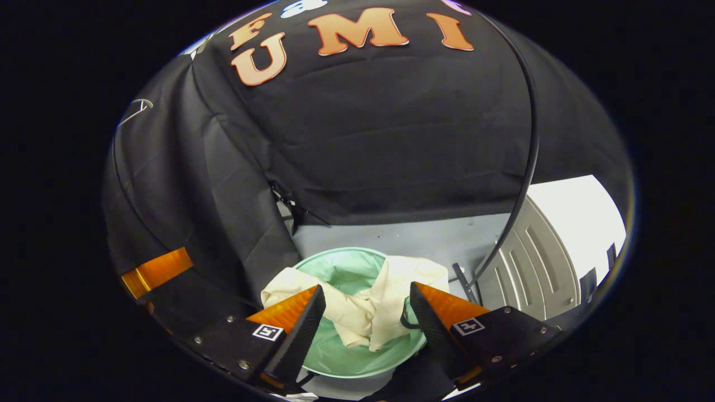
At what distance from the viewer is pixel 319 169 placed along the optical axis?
940mm

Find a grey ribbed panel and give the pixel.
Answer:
[536, 268]

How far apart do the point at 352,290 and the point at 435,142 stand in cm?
78.8

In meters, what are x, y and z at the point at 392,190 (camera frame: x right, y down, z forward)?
(0.185, -0.093, 0.969)

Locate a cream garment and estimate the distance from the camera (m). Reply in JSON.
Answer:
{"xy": [368, 307], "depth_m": 0.404}

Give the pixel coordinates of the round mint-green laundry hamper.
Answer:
[335, 357]

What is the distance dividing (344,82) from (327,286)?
85.0 centimetres

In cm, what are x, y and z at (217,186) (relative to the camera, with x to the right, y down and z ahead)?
(-69.3, -10.7, 66.3)

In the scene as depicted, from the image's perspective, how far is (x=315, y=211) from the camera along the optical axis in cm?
112.7

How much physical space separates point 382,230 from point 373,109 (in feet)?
2.366

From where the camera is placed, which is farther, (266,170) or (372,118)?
(266,170)

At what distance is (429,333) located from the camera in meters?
0.081

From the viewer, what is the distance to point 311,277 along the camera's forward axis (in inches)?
16.08

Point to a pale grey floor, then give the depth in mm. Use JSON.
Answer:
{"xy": [424, 240], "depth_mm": 895}

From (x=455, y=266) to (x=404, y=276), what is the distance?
0.575 metres

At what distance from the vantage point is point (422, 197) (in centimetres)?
97.5

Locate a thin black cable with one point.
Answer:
[529, 168]

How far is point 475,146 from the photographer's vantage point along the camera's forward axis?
708 millimetres

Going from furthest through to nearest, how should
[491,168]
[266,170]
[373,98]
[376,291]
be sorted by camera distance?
[266,170], [491,168], [373,98], [376,291]

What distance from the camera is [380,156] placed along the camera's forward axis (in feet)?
2.757

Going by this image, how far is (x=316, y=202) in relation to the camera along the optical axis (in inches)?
43.61
